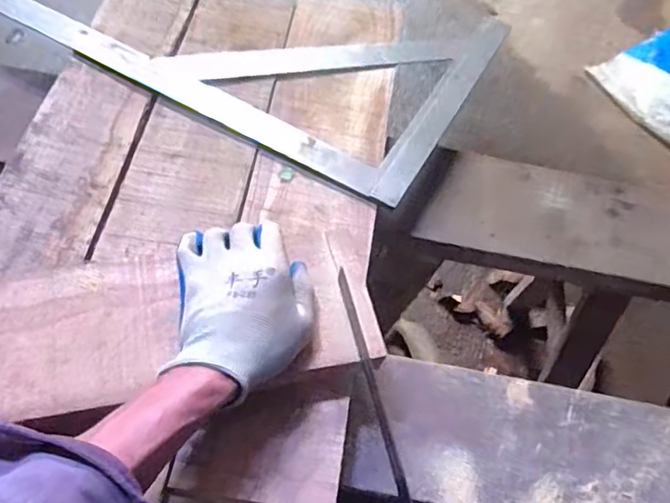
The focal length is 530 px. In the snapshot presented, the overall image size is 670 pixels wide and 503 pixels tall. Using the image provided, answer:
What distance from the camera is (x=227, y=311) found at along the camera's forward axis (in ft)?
1.321

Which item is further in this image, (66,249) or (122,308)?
(66,249)

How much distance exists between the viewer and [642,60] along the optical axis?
161.8cm

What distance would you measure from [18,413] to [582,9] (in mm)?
1914

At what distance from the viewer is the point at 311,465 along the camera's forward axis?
413mm

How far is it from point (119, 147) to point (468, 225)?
0.398m

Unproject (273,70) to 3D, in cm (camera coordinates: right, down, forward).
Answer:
(-7.7, -21.8, 68.2)

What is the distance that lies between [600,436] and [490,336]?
60.8 centimetres

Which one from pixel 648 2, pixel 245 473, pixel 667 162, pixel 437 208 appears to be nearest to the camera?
pixel 245 473

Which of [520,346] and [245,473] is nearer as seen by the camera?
[245,473]

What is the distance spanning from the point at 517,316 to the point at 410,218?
0.576m

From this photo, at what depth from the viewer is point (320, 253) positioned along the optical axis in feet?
1.621

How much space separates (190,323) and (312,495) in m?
0.167

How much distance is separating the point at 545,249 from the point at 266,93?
37.5 cm

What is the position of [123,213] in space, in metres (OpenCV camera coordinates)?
(-0.213, -0.036, 0.535)

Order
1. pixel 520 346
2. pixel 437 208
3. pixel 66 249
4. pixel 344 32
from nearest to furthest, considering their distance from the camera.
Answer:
pixel 66 249 < pixel 437 208 < pixel 344 32 < pixel 520 346

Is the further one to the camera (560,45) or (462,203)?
(560,45)

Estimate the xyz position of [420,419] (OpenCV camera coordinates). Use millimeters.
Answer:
(80, 160, 486)

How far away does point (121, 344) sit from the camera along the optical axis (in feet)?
1.378

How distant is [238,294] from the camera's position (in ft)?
1.343

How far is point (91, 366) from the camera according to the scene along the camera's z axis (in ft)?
1.336

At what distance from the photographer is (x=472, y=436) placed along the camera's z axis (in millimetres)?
478

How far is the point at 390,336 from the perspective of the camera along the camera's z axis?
1.037 metres
